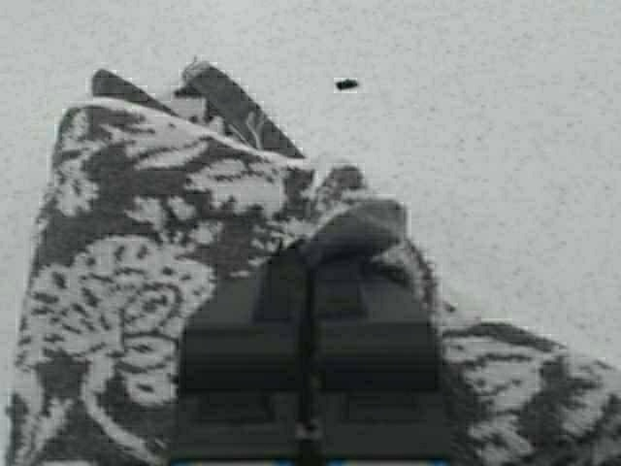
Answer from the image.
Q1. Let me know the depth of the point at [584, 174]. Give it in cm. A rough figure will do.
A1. Somewhere near 21 cm.

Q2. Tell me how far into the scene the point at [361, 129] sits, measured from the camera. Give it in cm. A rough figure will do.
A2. That's 24 cm.

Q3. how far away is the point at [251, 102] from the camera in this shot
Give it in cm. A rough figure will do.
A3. Around 25 cm.

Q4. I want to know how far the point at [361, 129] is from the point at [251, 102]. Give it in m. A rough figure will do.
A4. roughly 0.05 m

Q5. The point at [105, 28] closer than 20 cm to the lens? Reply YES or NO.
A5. NO.

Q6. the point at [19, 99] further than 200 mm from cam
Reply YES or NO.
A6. YES.

